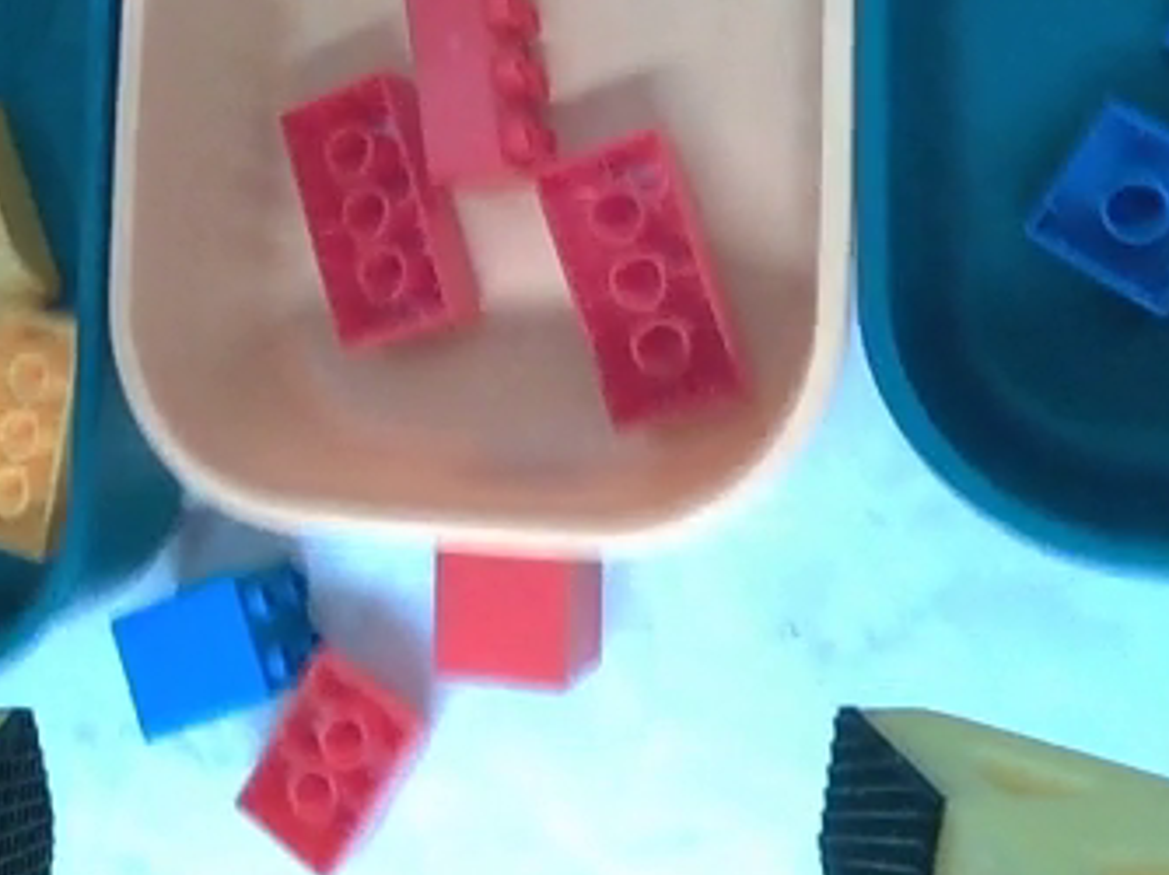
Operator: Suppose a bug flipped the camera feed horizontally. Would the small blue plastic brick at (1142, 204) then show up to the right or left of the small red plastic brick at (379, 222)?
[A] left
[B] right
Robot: A
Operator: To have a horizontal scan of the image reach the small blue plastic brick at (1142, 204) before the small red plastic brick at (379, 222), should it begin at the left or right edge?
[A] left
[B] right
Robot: B
